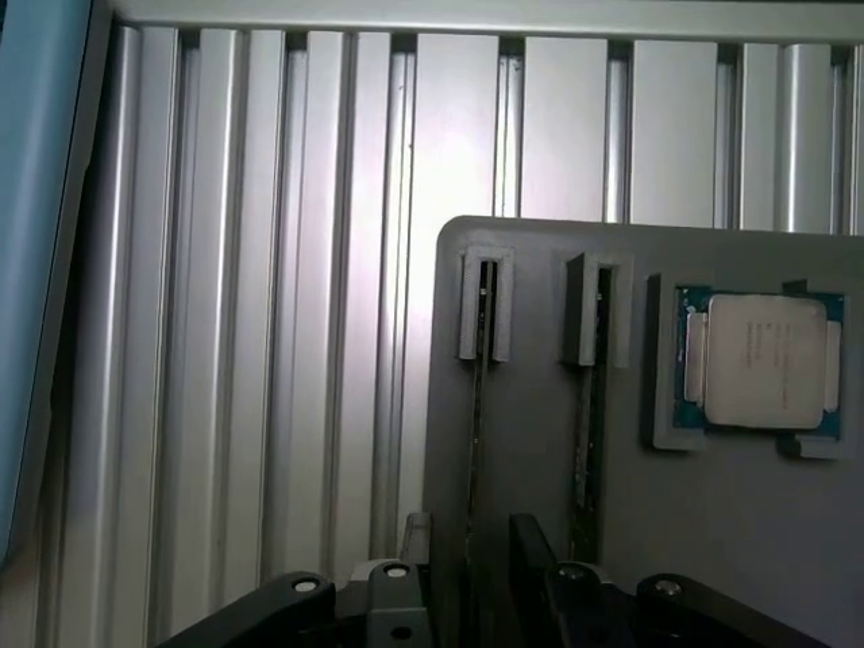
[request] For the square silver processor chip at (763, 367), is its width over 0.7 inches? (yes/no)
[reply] yes
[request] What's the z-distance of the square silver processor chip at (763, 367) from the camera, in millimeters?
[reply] ~167 millimeters
